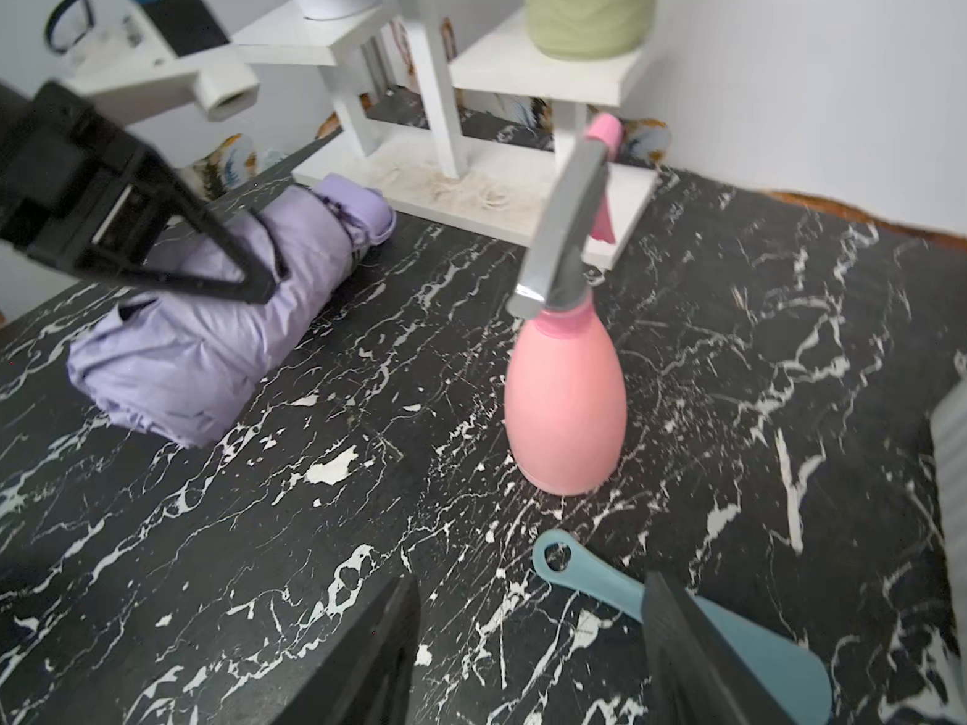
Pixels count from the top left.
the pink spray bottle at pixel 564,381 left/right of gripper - Right.
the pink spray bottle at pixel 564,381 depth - 220 millimetres.
